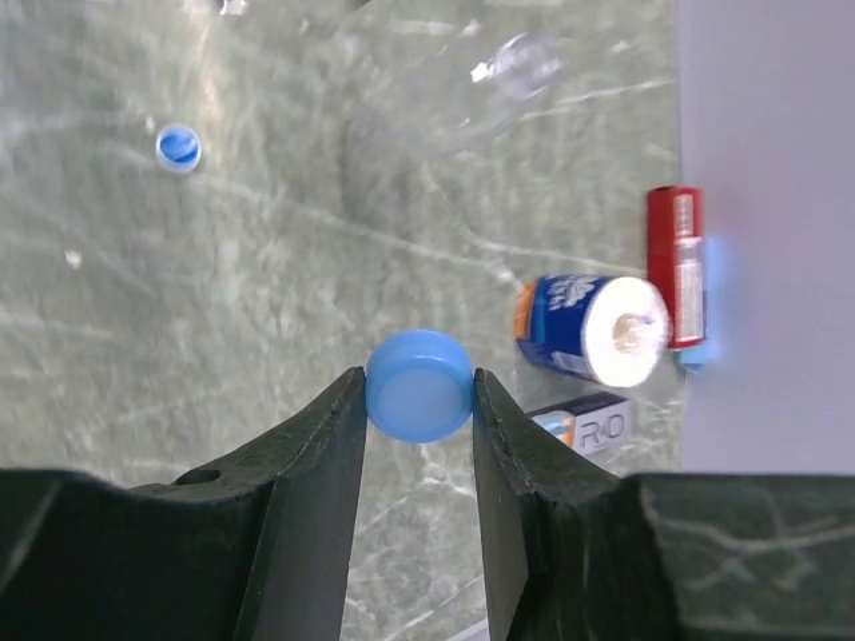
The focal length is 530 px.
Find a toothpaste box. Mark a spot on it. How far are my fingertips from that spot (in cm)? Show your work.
Where the fingertips would meet: at (418, 382), depth ~ 14.9 cm
Toothpaste box: at (589, 423), depth ~ 55.7 cm
Forward = object depth - fingertip depth = 55.7 - 14.9 = 40.8 cm
Right of the fingertips ~ 16.7 cm
Down from the fingertips ~ 9.5 cm
Distance = sqrt(forward**2 + right**2 + down**2) = sqrt(40.8**2 + 16.7**2 + 9.5**2) = 45.1 cm
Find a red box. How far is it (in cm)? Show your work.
Position in the image: (675, 207)
Edges: (675, 186), (675, 349)
Size in pixels = 349 - 186 = 163 px
True size ~ 18.7 cm
Depth = focal length * true size / size in pixels = 530 * 18.7 / 163 = 60.8 cm
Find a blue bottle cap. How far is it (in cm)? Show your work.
Position in the image: (177, 147)
Edges: (178, 124), (178, 171)
Size in pixels = 171 - 124 = 47 px
True size ~ 3.3 cm
Depth = focal length * true size / size in pixels = 530 * 3.3 / 47 = 37.2 cm
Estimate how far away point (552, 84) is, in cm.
53.8
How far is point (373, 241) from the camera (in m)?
0.460
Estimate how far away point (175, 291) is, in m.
0.387
